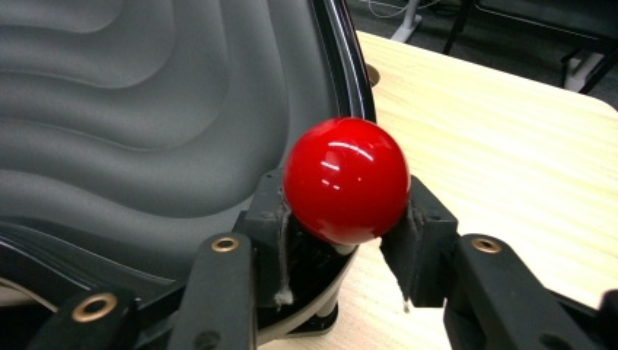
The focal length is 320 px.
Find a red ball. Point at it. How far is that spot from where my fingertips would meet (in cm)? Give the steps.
Where the fingertips would meet: pixel (333, 193), depth: about 11.2 cm
Red ball: pixel (346, 174), depth: about 7.7 cm
Forward = object depth - fingertip depth = 7.7 - 11.2 = -3.5 cm
Right of the fingertips: about 0.0 cm
Down from the fingertips: about -0.7 cm
Straight-line distance = sqrt(forward^2 + right^2 + down^2) = sqrt((-3.5)^2 + 0.0^2 + (-0.7)^2) = 3.6 cm
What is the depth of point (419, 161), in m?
0.26
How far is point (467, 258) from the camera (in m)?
0.07
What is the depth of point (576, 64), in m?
1.34
